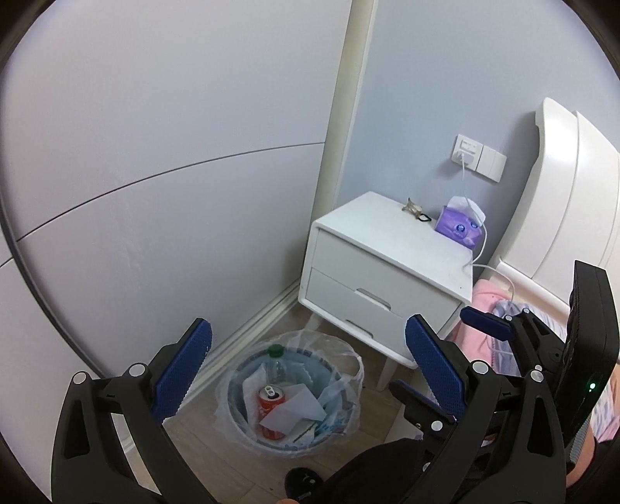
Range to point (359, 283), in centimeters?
54.5
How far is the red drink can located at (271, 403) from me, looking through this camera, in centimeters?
38.0
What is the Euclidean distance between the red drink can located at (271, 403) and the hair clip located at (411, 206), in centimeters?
63.1
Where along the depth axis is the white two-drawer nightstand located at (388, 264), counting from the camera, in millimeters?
471
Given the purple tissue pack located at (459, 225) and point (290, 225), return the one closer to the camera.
purple tissue pack located at (459, 225)
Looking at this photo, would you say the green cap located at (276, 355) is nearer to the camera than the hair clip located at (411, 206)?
Yes.
